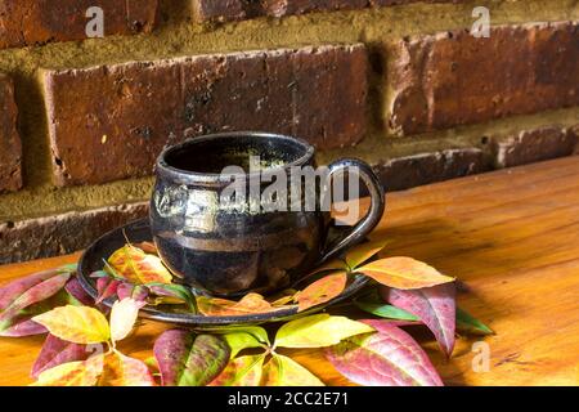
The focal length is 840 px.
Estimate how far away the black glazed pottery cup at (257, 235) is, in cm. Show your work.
Opposite edges: (148, 210), (384, 210)
Real size ≈ 15.2 cm
Apparent size = 384 − 148 = 236 px
Distance from the camera = focal length × real size / apparent size = 840 × 15.2 / 236 = 54.1 cm
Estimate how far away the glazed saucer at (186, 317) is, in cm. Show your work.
Opposite edges: (94, 241), (339, 303)
Real size ≈ 16.3 cm
Apparent size = √((339 − 94)² + (303 − 241)²) = 253 px
Distance from the camera = focal length × real size / apparent size = 840 × 16.3 / 253 = 54.1 cm
